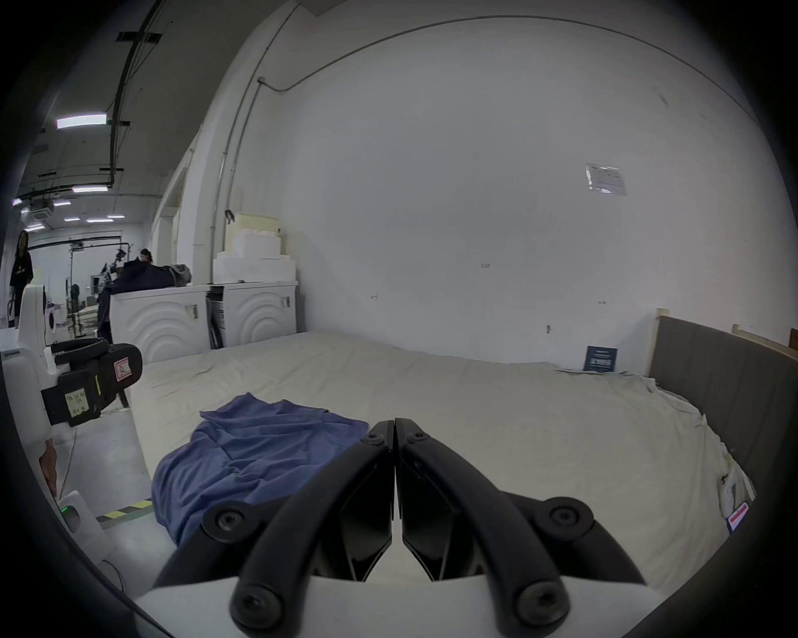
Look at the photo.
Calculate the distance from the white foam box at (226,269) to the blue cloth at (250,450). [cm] Somewhere around 113.0 cm.
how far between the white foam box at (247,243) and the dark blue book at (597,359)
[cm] Estimated: 204.1 cm.
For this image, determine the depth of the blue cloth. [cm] Roughly 38.5 cm from the viewpoint.
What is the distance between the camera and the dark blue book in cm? Estimated at 88.2 cm.
